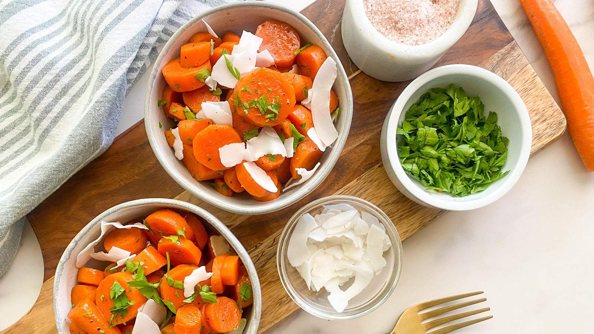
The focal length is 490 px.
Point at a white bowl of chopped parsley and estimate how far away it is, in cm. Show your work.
Position in the image: (457, 138)
Opposite edges: (388, 174), (523, 103)
Size in pixels = √((523 - 388)² + (174 - 103)²) = 153 px
True size ≈ 10.3 cm
Depth = focal length × true size / size in pixels = 490 × 10.3 / 153 = 33.0 cm
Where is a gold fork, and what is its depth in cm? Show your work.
Position in the image: (415, 318)
Opposite edges: (389, 333), (488, 308)
Size in pixels = √((488 - 389)² + (333 - 308)²) = 102 px
True size ≈ 7.5 cm
Depth = focal length × true size / size in pixels = 490 × 7.5 / 102 = 36.0 cm
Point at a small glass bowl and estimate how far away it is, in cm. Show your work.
Position in the image: (320, 298)
Opposite edges: (281, 277), (401, 256)
Size in pixels = √((401 - 281)² + (277 - 256)²) = 122 px
True size ≈ 8.4 cm
Depth = focal length × true size / size in pixels = 490 × 8.4 / 122 = 33.7 cm
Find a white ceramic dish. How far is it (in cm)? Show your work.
Position in the image: (492, 101)
Opposite edges: (389, 179), (519, 95)
Size in pixels = √((519 - 389)² + (179 - 95)²) = 155 px
True size ≈ 10.1 cm
Depth = focal length × true size / size in pixels = 490 × 10.1 / 155 = 31.9 cm
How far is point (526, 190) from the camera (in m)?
0.381
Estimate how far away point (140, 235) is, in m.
0.308
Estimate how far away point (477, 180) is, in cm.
32.9
